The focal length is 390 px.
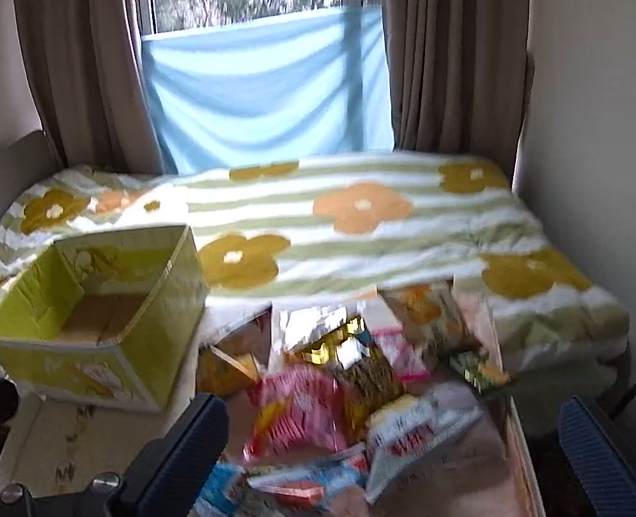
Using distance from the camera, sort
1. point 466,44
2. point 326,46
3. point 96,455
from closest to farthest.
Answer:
point 96,455
point 466,44
point 326,46

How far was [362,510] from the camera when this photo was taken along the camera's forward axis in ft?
0.84

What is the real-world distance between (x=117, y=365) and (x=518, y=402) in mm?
661

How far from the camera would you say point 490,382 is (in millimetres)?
365

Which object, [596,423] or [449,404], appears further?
[449,404]

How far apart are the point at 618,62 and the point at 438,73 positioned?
29.46 inches

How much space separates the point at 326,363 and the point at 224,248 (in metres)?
0.73

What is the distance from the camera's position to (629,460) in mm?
59

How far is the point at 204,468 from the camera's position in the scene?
9.6cm

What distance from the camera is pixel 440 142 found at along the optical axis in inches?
57.95

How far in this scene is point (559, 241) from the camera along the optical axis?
1070 millimetres

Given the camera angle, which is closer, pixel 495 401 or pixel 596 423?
pixel 596 423

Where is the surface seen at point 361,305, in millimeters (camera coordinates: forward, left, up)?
(552, -61, -67)

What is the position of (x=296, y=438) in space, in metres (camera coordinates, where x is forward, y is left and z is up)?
(0.363, 0.026, -0.176)

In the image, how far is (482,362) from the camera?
1.327 ft

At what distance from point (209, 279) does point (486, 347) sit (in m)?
0.69

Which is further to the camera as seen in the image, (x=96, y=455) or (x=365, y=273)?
(x=365, y=273)

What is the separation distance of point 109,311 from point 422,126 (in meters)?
1.26

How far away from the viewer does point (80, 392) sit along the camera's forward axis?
42.5 cm

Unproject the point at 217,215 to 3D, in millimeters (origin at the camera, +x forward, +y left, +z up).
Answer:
(1214, 319, 138)

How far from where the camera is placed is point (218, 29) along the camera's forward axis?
55.99 inches

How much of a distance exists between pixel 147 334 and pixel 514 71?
1406mm

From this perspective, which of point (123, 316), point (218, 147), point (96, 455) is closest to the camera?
point (96, 455)
